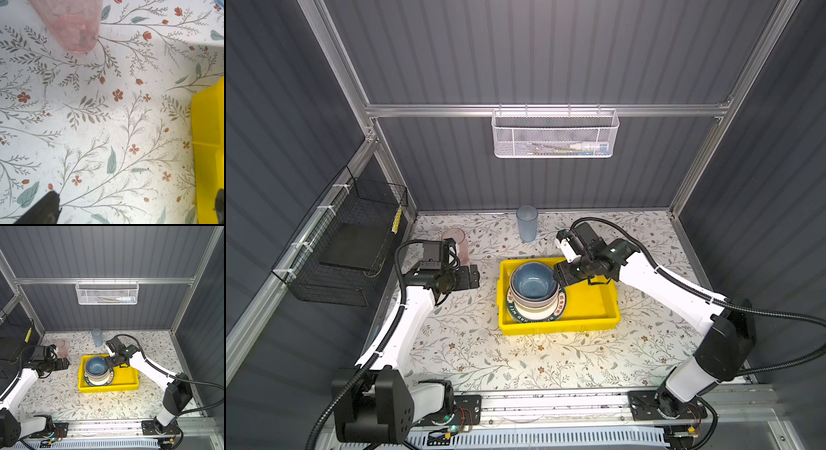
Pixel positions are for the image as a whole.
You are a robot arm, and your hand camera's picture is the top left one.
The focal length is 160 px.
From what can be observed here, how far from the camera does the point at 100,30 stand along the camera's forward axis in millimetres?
255

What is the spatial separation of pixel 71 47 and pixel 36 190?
0.181 m

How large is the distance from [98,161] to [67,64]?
0.138 metres

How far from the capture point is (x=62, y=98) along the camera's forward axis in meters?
0.243

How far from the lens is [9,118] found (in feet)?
0.780

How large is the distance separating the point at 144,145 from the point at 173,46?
161 millimetres

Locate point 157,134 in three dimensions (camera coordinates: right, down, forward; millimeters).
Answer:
(71, 31, 242)

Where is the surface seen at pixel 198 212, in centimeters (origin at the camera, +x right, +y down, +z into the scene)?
(12.8, 13.9, 22.7)

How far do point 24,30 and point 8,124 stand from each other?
12.5cm

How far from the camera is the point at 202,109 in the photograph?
8.04 inches

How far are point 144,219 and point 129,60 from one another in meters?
0.221

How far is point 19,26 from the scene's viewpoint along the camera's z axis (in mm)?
250

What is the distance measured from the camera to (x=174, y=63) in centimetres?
25.5

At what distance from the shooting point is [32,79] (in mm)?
244

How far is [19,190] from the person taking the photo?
23.0 centimetres

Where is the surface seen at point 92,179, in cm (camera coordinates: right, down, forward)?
(-2.5, 8.6, 23.3)

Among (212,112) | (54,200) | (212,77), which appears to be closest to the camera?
(54,200)

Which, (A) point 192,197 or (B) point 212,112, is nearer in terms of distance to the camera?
(B) point 212,112

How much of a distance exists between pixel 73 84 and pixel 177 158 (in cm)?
18.8

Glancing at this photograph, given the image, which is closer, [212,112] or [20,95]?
[212,112]

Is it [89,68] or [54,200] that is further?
[89,68]

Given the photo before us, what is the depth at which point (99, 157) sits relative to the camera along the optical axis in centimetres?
23.7

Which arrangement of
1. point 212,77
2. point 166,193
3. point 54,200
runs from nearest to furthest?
point 54,200 < point 166,193 < point 212,77
